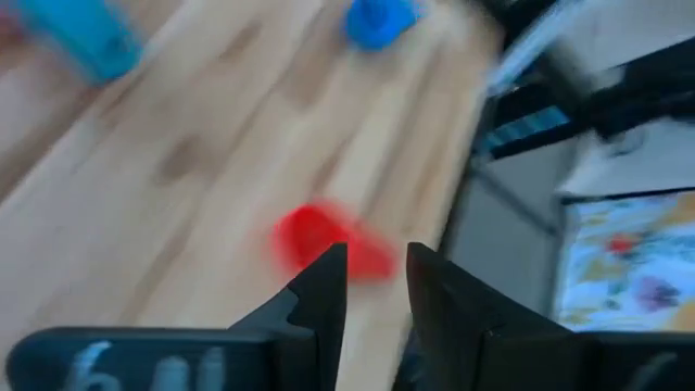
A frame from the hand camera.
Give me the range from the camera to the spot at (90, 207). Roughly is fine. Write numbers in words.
Twenty-three centimetres.

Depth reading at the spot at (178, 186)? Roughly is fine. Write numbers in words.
Twenty-six centimetres.

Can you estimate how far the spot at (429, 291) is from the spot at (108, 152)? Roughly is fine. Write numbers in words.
Twenty-five centimetres.

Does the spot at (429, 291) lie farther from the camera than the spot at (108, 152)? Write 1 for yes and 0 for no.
0

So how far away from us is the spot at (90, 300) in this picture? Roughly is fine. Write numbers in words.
Twenty-two centimetres.

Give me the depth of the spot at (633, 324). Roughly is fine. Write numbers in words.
One hundred fifty-nine centimetres.

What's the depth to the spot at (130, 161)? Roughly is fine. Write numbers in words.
Twenty-four centimetres.

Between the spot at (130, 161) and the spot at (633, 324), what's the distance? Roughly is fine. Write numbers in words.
Two hundred six centimetres.

